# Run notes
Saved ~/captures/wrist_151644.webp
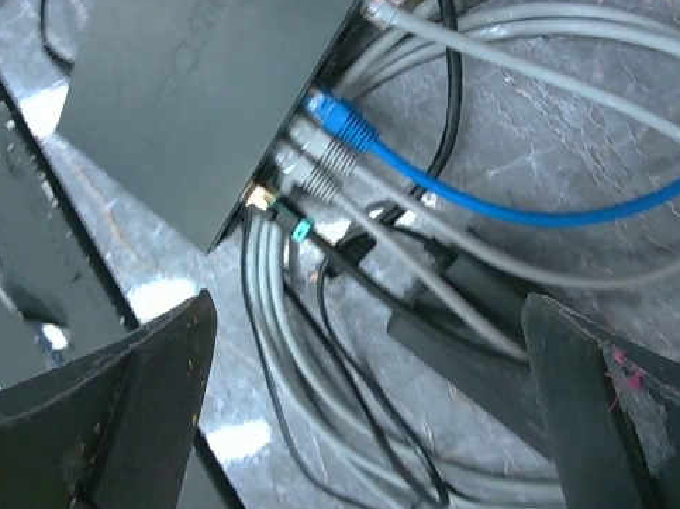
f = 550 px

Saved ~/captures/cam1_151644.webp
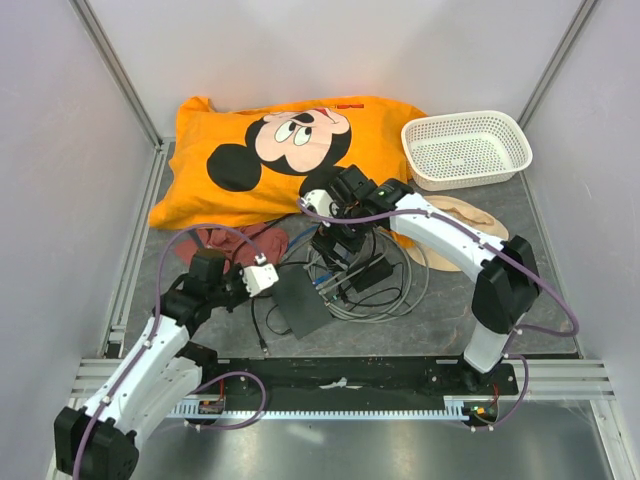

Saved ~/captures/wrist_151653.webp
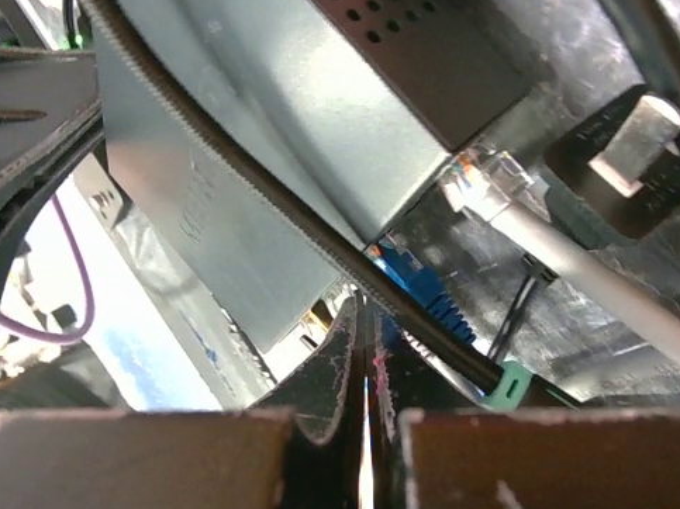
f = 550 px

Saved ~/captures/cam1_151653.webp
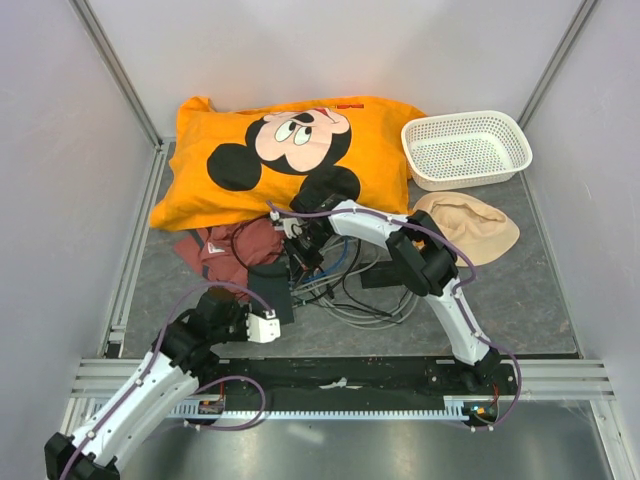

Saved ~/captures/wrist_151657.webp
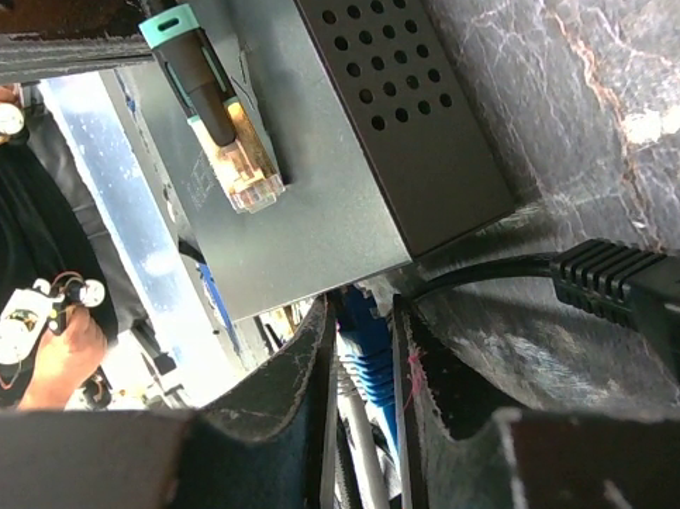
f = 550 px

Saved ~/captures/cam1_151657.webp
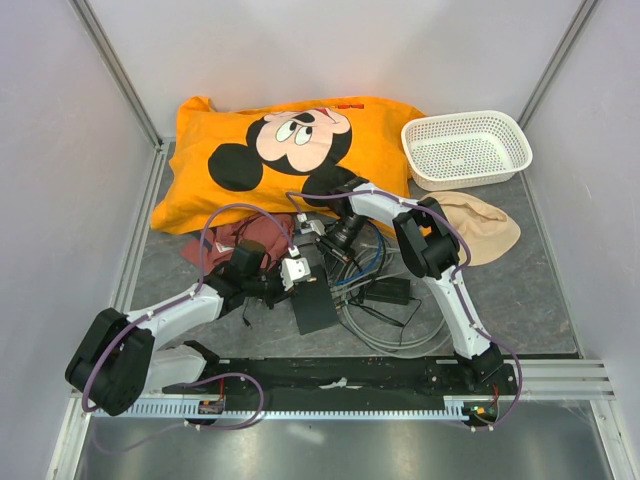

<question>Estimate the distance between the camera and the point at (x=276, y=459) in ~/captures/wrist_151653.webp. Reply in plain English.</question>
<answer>The point at (x=276, y=459) in ~/captures/wrist_151653.webp sits about 1.4 inches away.</answer>
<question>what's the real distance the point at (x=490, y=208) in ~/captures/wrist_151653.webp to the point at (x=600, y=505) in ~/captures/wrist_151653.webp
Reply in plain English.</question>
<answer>About 2.7 inches, straight-line.</answer>
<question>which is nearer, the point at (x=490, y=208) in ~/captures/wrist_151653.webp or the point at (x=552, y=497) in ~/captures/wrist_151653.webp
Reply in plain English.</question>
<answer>Closer: the point at (x=552, y=497) in ~/captures/wrist_151653.webp</answer>
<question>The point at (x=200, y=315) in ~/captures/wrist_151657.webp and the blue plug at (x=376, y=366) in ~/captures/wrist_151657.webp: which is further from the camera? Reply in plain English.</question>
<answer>The point at (x=200, y=315) in ~/captures/wrist_151657.webp.</answer>
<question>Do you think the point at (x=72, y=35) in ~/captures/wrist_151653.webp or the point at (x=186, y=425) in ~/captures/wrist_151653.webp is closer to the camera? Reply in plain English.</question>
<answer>The nearer one is the point at (x=186, y=425) in ~/captures/wrist_151653.webp.</answer>
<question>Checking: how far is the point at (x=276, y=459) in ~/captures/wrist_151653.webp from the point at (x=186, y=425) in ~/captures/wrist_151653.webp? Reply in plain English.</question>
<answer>approx 0.2 inches</answer>
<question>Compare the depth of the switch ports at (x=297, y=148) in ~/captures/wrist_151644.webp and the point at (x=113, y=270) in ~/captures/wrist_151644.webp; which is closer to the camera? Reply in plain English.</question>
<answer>Should be the switch ports at (x=297, y=148) in ~/captures/wrist_151644.webp.</answer>
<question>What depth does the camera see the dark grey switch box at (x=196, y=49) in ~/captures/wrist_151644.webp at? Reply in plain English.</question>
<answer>Roughly 9.2 inches from the viewpoint.</answer>
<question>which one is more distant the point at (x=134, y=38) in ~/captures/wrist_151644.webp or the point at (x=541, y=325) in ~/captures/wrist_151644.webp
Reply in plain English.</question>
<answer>The point at (x=134, y=38) in ~/captures/wrist_151644.webp.</answer>
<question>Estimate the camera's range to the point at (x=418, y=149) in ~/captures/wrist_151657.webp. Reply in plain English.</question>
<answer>Roughly 3.8 inches.</answer>
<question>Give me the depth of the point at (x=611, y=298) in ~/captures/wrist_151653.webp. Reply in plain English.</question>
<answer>Somewhere near 3.6 inches.</answer>
